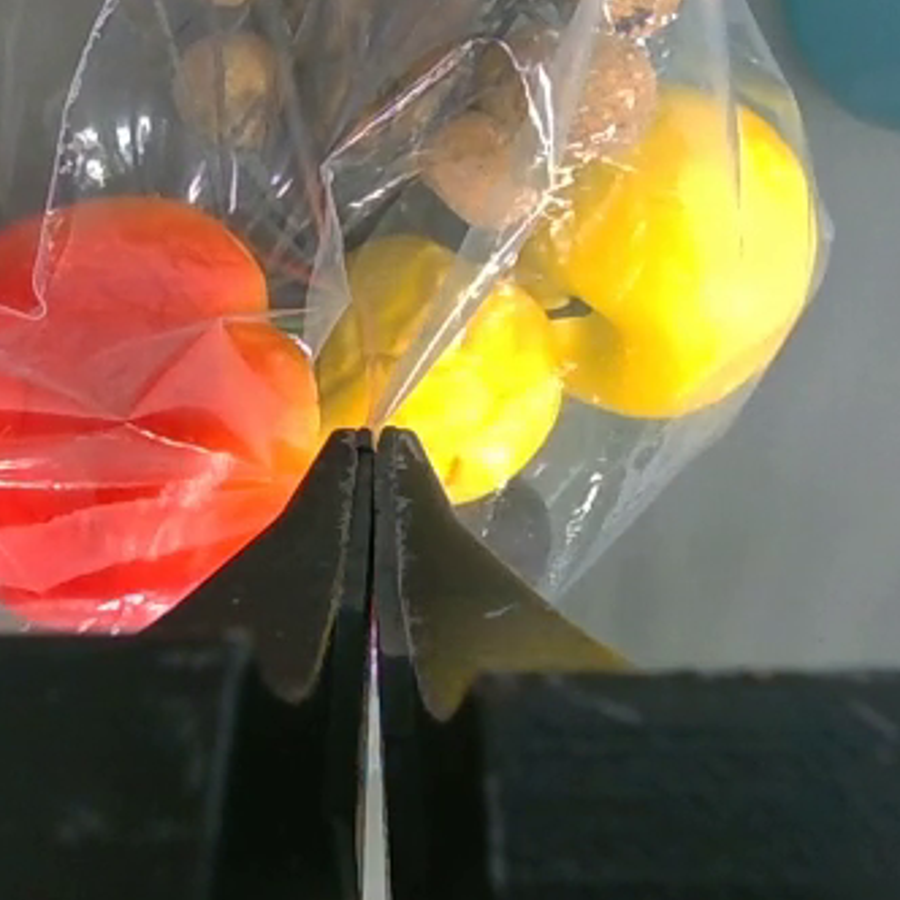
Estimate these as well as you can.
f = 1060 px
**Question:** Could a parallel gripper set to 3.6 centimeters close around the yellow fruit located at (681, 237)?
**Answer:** no

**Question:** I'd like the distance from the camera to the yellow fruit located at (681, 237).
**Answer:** 21.4 centimeters

